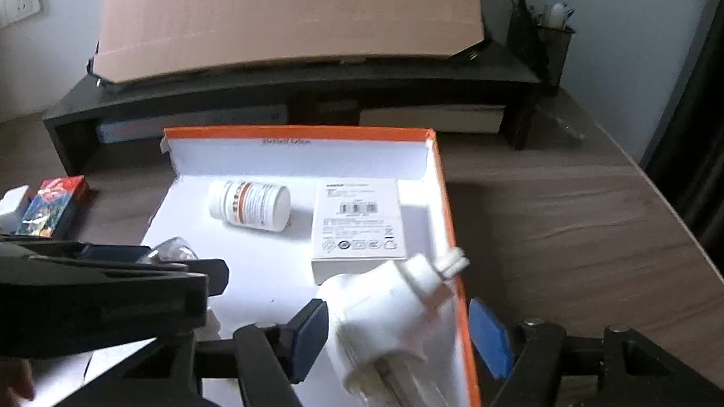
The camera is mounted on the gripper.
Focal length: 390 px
For the white pill bottle, the width is 32 millimeters.
The estimated width of the white carton is 57 millimeters.
Measured from the camera, the farther of the white carton and the wooden desk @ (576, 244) is the wooden desk.
From the viewpoint of this photo, the white pill bottle is 248 millimeters away.
A straight line from the white pill bottle @ (250, 205) to the wooden desk would be 241 millimeters long.
